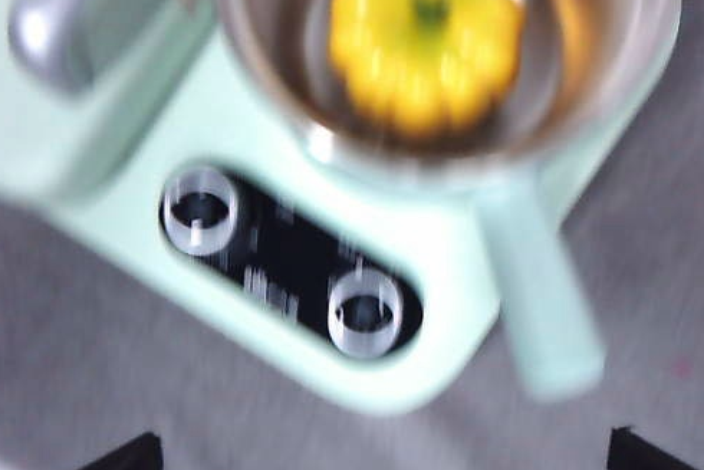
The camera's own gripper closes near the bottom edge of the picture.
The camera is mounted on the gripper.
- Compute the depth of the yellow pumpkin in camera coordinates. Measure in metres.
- 0.242 m
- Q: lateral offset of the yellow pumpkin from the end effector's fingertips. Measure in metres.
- right by 0.016 m
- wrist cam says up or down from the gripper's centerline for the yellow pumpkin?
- up
